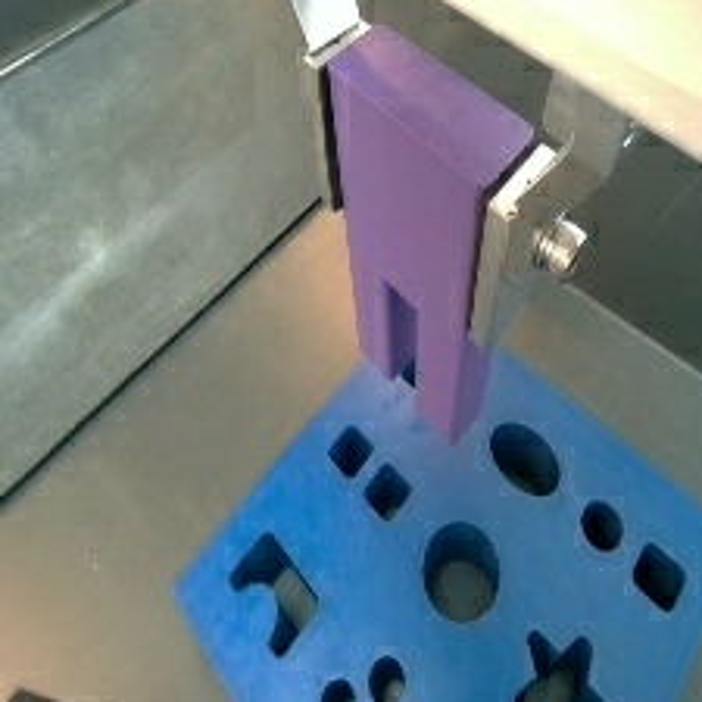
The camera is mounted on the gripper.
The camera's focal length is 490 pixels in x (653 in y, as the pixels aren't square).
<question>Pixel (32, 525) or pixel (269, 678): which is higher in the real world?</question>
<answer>Pixel (269, 678).</answer>
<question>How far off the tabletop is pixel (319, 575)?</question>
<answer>4.9 cm.</answer>
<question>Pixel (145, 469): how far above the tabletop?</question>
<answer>0.0 cm.</answer>
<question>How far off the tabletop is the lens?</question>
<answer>32.6 cm.</answer>
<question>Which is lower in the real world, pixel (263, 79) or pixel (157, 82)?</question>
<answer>Pixel (263, 79).</answer>
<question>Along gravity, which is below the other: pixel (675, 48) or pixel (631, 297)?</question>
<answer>Pixel (631, 297).</answer>
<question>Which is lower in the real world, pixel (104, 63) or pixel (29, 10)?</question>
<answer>Pixel (104, 63).</answer>
